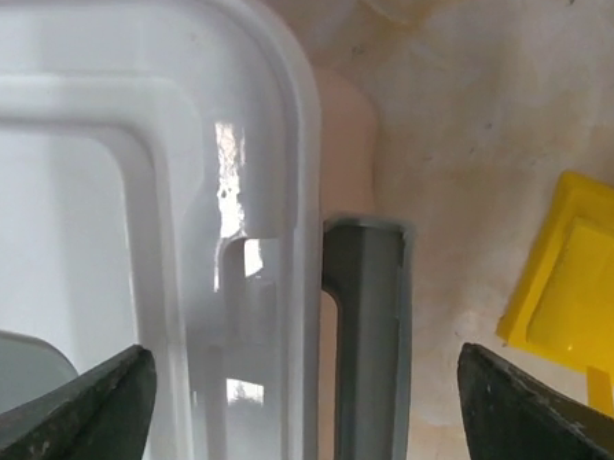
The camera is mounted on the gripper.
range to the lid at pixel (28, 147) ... 14.3 cm.
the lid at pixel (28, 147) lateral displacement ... Left by 6.7 cm.
